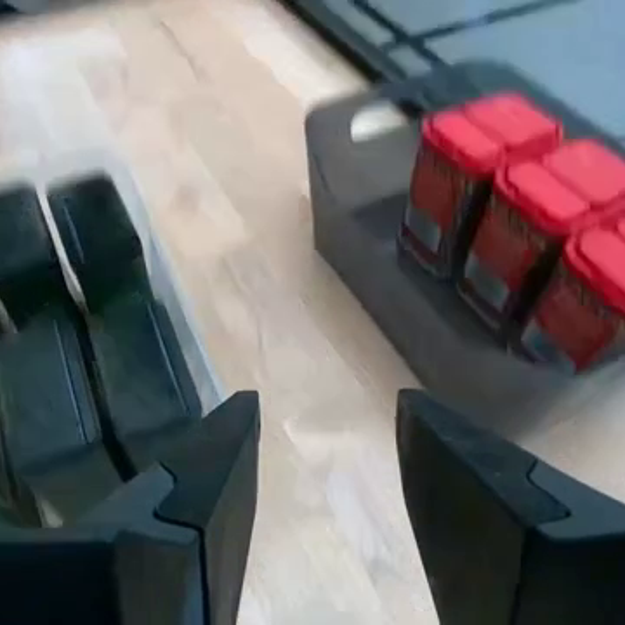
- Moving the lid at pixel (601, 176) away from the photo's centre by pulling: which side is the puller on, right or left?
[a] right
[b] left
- a
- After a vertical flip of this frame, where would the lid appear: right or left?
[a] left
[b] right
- b
